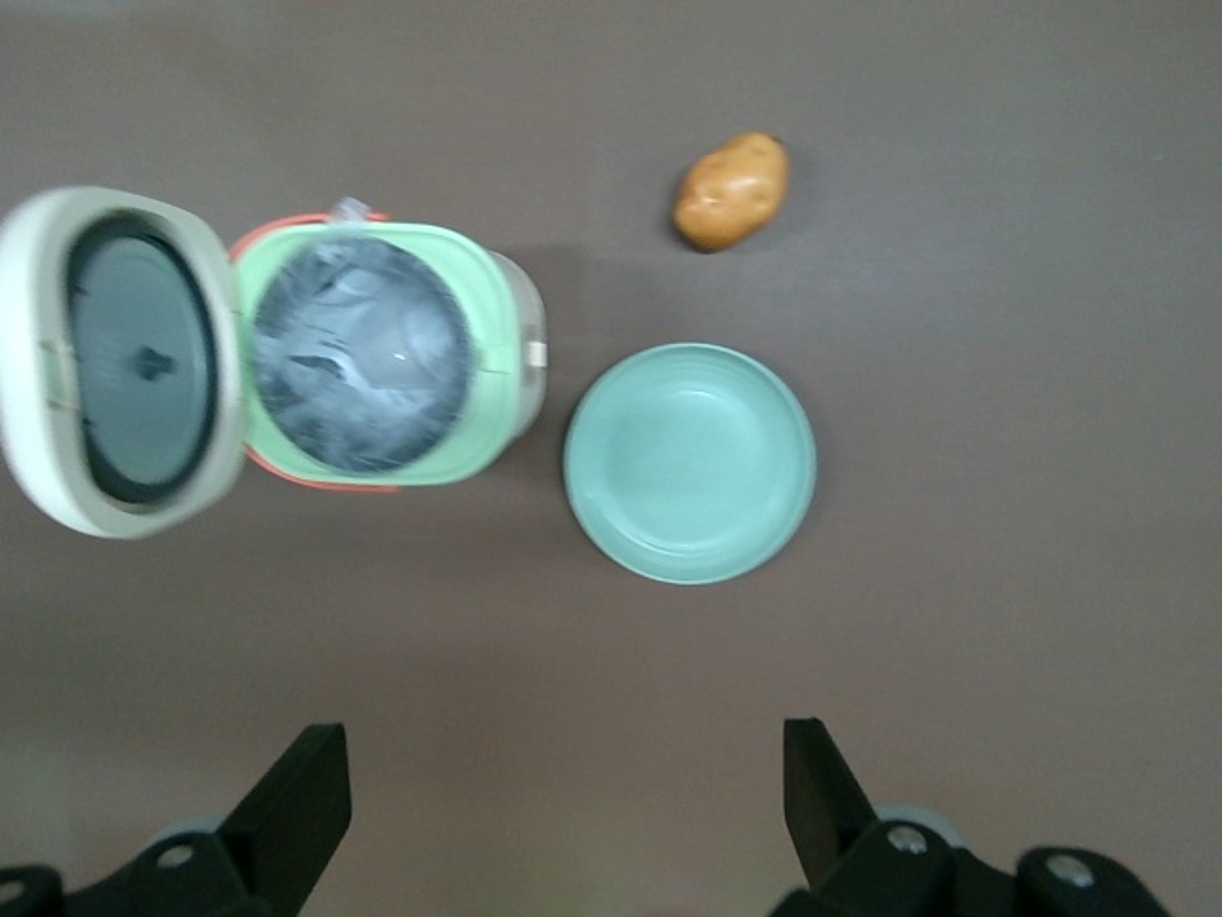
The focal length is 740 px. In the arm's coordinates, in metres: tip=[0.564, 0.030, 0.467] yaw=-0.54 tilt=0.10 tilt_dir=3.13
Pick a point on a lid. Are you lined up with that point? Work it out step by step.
Lid: pixel (121, 377)
Where the gripper would land: (660, 422)
Offset right in the picture ~ -0.266 m
Offset up in the picture ~ 0.061 m
Picture right, in the arm's axes = (cos(yaw), sin(yaw)) = (cos(-0.54), sin(-0.54)) = (0.858, -0.514)
Picture up, in the arm's axes = (-sin(yaw), cos(yaw)) = (0.514, 0.858)
Move = offset right * picture right + offset up * picture up = -0.266 * (0.858, -0.514) + 0.061 * (0.514, 0.858) = (-0.197, 0.189) m
New position = tip + move = (0.564, 0.030) + (-0.197, 0.189) = (0.367, 0.219) m
Length of the move = sqrt((-0.197)**2 + 0.189**2) = 0.273 m
Lined up (within 0.02 m)? 0.273 >= 0.02, so no
